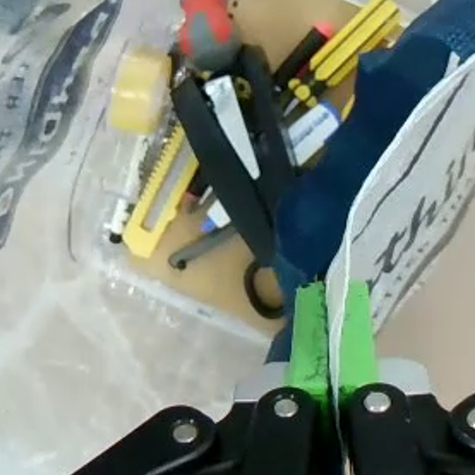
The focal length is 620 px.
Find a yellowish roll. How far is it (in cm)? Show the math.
Position in the image: (141, 84)
Endpoints: (130, 131), (150, 51)
Size in the image = √((150 - 130)² + (131 - 51)²) = 82 px
Physical size ≈ 4.4 cm
Depth = focal length · physical size / size in the image = 620 · 4.4 / 82 = 33.3 cm
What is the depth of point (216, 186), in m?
0.332
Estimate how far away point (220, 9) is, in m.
0.326
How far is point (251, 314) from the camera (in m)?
0.380
